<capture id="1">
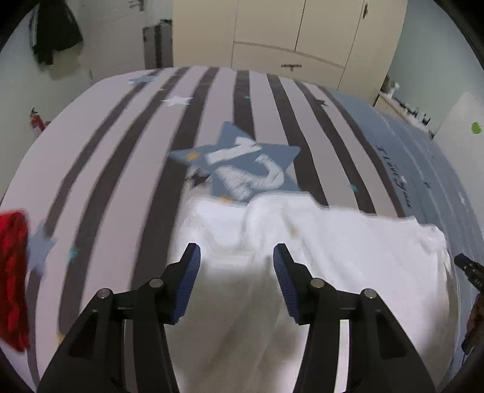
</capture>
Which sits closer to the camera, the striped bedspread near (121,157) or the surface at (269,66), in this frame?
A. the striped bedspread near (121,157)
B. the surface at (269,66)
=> A. the striped bedspread near (121,157)
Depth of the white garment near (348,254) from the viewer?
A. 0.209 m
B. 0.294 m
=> A. 0.209 m
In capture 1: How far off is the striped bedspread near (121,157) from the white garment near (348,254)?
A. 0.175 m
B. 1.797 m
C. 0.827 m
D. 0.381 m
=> D. 0.381 m
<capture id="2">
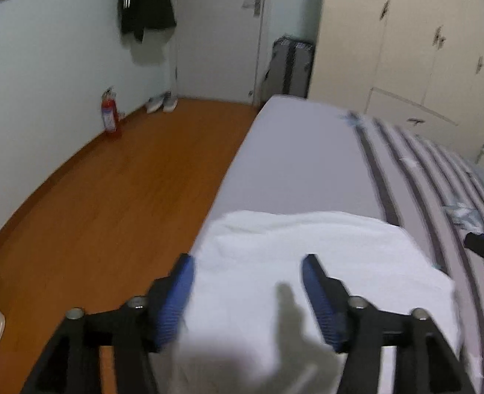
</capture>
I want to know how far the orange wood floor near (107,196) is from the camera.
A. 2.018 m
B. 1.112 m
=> B. 1.112 m
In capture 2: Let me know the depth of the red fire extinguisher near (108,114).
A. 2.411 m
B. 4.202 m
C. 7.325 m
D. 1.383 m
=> D. 1.383 m
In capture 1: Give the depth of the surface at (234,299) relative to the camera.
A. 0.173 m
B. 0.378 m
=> A. 0.173 m
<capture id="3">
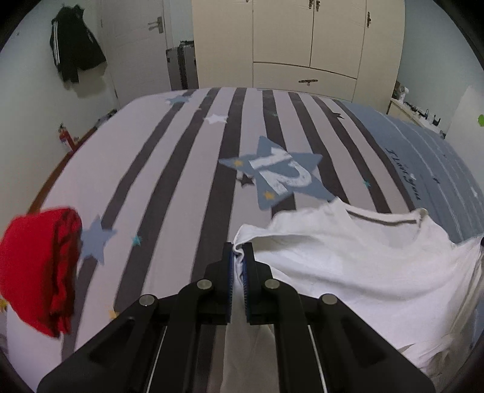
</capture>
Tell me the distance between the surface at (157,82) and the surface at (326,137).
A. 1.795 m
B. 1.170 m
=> A. 1.795 m
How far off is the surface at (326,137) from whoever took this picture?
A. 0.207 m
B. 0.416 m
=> B. 0.416 m
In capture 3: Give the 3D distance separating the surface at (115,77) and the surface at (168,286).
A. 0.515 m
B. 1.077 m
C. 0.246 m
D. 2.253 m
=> D. 2.253 m
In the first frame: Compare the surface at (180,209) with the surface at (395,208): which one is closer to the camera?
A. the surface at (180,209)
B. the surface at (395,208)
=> A. the surface at (180,209)
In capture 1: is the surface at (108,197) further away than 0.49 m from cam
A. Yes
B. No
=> B. No
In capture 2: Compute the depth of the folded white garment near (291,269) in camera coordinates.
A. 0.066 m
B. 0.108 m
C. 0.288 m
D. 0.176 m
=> D. 0.176 m
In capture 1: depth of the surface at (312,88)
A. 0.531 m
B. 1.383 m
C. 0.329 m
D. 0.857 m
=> A. 0.531 m
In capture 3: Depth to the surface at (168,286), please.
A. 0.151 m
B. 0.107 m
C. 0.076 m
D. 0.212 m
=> D. 0.212 m
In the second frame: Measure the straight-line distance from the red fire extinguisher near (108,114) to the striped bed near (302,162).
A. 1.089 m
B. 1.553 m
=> B. 1.553 m
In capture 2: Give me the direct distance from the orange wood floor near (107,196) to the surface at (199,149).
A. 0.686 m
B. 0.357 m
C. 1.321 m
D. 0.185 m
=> A. 0.686 m
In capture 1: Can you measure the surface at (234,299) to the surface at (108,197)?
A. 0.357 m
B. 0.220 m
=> B. 0.220 m
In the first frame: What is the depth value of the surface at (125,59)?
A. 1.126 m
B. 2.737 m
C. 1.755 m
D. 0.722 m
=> A. 1.126 m
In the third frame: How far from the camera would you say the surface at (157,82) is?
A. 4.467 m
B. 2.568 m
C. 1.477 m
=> C. 1.477 m
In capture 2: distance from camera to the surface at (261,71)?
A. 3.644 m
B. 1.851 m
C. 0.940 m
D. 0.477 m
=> B. 1.851 m
